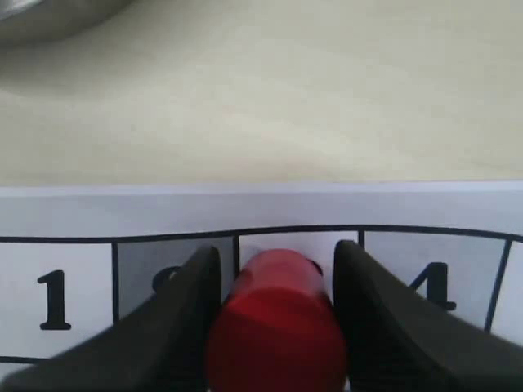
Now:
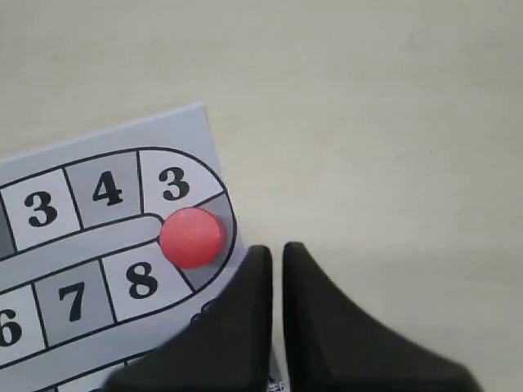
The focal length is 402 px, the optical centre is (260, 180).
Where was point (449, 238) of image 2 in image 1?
out of view
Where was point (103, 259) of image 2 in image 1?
out of view
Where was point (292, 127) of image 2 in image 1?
out of view
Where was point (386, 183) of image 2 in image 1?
out of view
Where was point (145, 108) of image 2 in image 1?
out of view
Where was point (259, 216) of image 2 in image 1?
out of view
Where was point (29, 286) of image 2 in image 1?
out of view
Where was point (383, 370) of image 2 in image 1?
on the gripper
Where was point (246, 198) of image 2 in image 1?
out of view
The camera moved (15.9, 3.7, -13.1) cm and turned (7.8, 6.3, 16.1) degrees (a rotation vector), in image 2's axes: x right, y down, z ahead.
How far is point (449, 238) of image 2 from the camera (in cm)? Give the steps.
Same point in image 1: out of view, so can't triangulate
Estimated depth ≈ 27.8 cm
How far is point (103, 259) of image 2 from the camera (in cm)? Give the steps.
Same point in image 1: out of view, so can't triangulate
Estimated depth ≈ 27.0 cm
